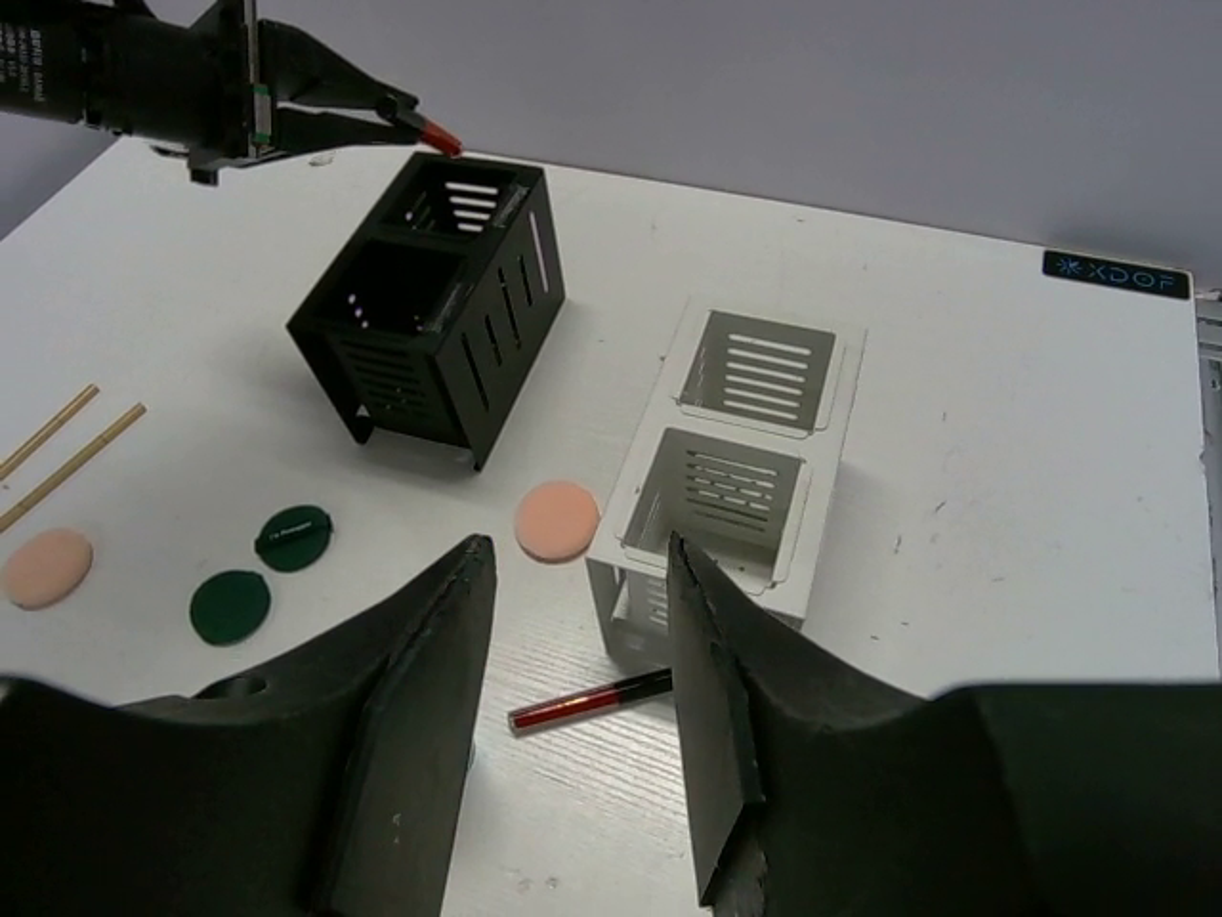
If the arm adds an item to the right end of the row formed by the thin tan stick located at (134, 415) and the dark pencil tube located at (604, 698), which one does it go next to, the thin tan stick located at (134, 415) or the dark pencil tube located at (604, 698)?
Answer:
the dark pencil tube
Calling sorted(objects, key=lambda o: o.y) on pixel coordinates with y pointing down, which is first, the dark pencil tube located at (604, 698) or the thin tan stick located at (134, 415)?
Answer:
the thin tan stick
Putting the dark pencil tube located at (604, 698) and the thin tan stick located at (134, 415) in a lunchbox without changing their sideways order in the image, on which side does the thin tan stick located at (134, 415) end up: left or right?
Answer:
left
